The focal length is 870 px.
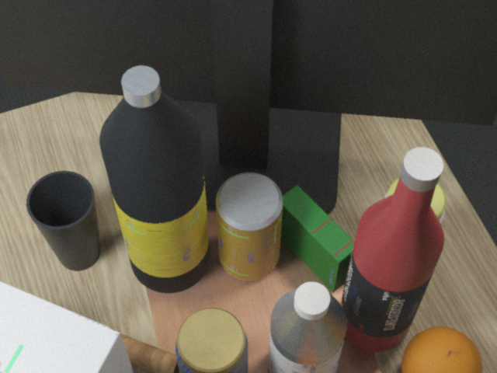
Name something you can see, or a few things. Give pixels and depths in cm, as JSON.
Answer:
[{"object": "monitor", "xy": [304, 71], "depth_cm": 88.5}, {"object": "bottle", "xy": [306, 331], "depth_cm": 75.4}]

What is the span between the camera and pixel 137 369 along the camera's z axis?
0.889 meters

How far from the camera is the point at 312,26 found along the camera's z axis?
2.709ft

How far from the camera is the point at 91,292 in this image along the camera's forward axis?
3.062 feet

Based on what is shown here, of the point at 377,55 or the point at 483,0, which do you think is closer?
the point at 483,0

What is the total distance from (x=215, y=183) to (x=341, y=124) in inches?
6.87

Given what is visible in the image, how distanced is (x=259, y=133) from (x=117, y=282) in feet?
0.732

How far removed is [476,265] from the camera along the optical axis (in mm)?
950

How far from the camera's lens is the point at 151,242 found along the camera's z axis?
0.833m

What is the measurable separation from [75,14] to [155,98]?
0.667 feet

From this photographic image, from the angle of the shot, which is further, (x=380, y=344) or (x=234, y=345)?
(x=380, y=344)

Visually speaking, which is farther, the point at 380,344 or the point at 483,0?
the point at 380,344

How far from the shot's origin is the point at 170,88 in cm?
93.3

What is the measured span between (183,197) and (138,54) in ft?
0.623

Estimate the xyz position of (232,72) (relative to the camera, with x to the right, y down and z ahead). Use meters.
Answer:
(-0.016, -0.112, 0.856)

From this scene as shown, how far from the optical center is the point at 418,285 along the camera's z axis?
2.521ft

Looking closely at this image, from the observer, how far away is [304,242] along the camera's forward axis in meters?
0.916

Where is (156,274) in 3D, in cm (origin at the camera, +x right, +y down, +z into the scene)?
(-9.5, 9.1, 89.4)
